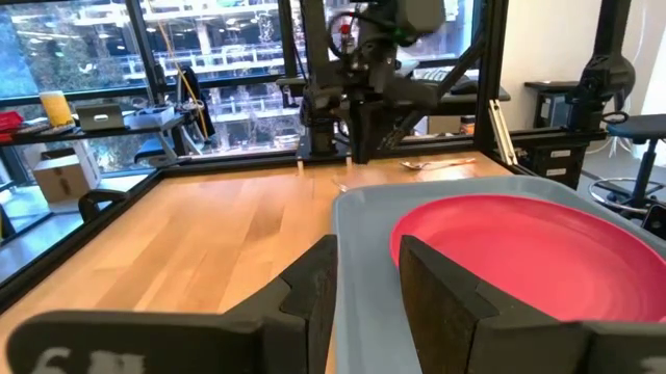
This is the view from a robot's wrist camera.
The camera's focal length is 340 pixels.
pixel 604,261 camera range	34 centimeters
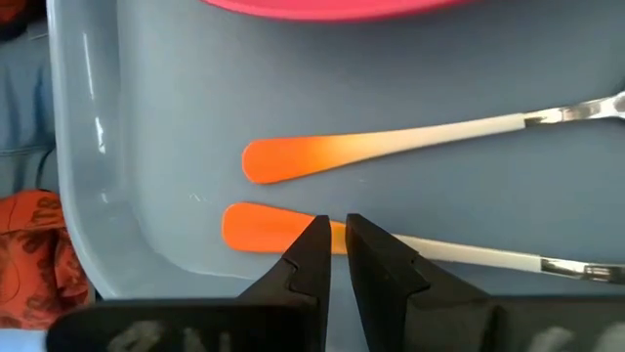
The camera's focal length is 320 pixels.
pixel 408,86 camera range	10 centimeters
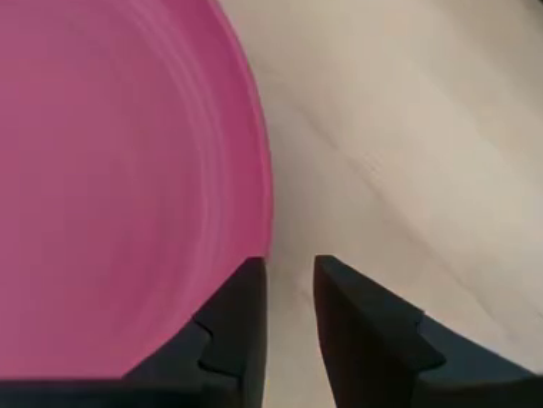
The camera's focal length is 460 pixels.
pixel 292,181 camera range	19 centimeters
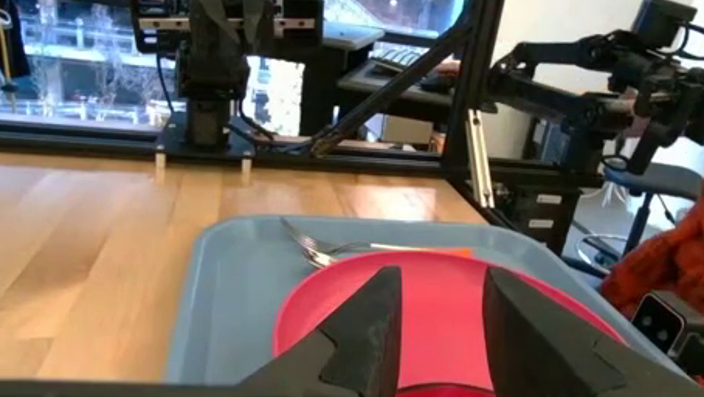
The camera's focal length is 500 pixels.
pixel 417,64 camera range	76 centimeters
